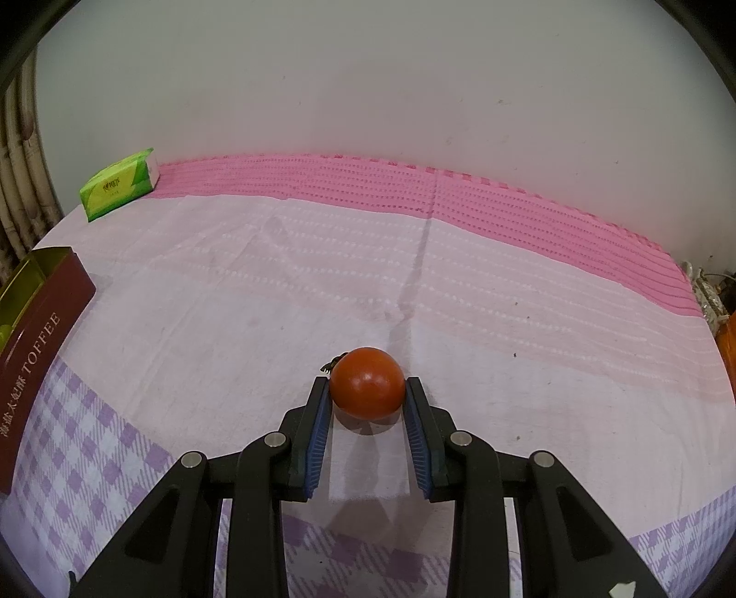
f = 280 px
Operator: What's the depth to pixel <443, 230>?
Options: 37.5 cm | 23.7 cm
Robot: 23.7 cm
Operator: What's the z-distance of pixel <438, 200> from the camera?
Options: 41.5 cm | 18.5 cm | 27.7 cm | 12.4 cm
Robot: 27.7 cm
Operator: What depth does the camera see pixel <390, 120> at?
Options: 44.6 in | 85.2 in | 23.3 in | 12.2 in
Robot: 12.2 in
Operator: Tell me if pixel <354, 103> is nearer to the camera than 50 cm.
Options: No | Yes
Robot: Yes
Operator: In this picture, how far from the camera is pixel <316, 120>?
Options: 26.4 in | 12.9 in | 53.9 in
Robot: 12.9 in
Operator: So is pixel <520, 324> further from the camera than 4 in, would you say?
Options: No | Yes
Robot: Yes
